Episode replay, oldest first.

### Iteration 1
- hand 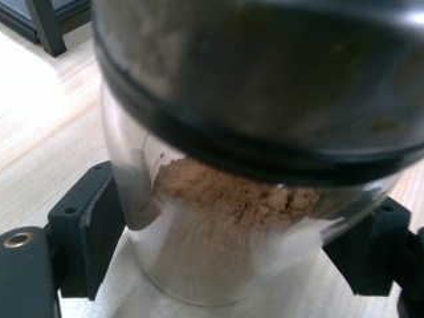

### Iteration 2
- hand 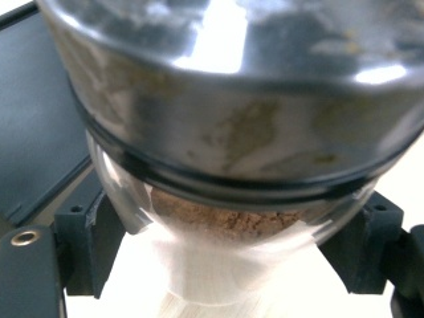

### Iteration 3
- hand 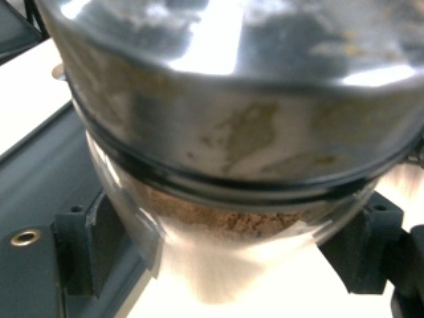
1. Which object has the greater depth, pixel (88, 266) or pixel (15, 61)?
Pixel (15, 61).
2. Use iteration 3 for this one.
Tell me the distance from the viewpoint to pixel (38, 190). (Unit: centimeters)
About 28.0cm.
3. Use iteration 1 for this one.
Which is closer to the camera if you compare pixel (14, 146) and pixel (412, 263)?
Pixel (412, 263).
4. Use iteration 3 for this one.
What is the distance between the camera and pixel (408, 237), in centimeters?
About 7.1cm.
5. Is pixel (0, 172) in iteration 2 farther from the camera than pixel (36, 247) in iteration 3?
Yes.
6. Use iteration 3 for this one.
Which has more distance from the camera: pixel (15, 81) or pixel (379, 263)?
Pixel (15, 81).
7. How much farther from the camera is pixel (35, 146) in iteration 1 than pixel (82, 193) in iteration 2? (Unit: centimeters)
8.9cm.
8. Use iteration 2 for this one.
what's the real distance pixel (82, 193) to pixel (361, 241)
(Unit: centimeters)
About 7.4cm.
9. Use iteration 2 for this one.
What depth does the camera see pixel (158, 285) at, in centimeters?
About 17.5cm.
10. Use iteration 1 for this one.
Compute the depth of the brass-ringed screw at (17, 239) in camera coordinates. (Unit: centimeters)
About 6.1cm.
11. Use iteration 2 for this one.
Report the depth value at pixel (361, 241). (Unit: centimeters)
About 7.6cm.
